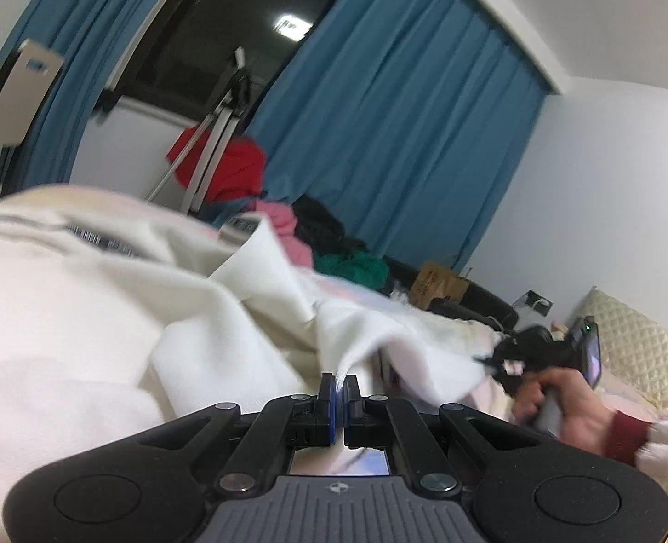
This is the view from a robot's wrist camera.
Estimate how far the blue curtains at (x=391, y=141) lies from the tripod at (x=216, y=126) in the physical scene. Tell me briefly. Estimated: 1.1 meters.
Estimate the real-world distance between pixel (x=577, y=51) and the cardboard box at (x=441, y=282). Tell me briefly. Just about 2.0 meters.
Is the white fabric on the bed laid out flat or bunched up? Bunched up
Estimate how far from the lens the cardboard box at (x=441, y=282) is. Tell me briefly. It's 1.9 meters away.
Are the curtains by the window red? No, they are blue.
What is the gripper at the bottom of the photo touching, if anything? Its closed tips appear to be pinching a piece of the white fabric.
